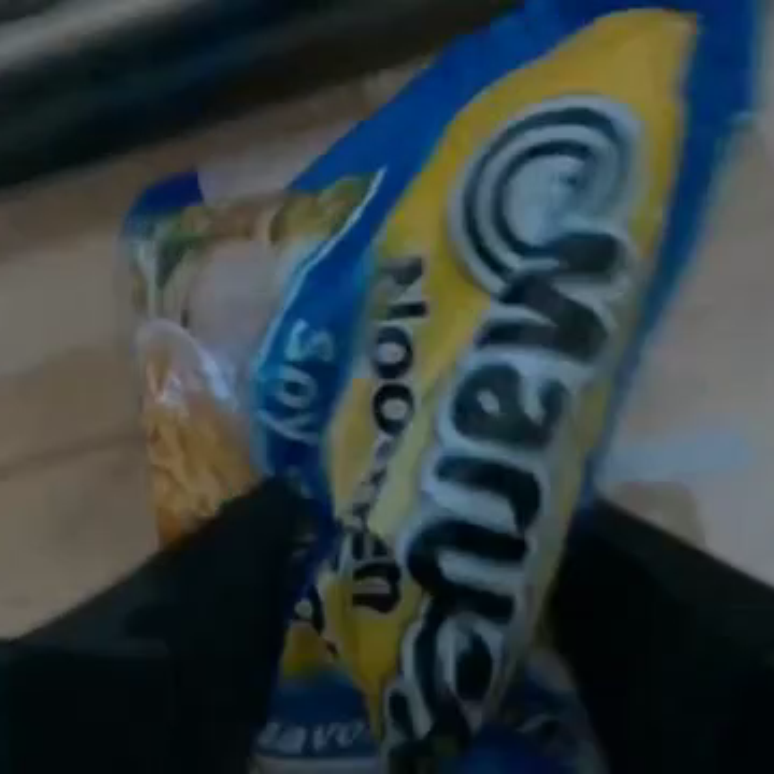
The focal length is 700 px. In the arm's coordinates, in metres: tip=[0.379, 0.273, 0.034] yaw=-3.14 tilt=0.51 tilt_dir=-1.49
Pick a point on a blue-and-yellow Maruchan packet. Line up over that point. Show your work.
Blue-and-yellow Maruchan packet: pixel (471, 409)
Where the gripper would land: (421, 515)
Gap right in the image ≈ 0.005 m
Gap up in the image ≈ 0.012 m
Image right, in the arm's axes = (cos(yaw), sin(yaw)) = (cos(-3.14), sin(-3.14)) = (-1.000, -0.002)
Image up, in the arm's axes = (-sin(yaw), cos(yaw)) = (0.002, -1.000)
Move = gap right * image right + gap up * image up = 0.005 * (-1.000, -0.002) + 0.012 * (0.002, -1.000) = (-0.005, -0.012) m
Goal = tip + move = (0.379, 0.273) + (-0.005, -0.012) = (0.374, 0.261) m
Length of the move = sqrt((-0.005)^2 + (-0.012)^2) = 0.013 m
Lined up to begin with (within 0.02 m)? 0.013 < 0.02, so yes
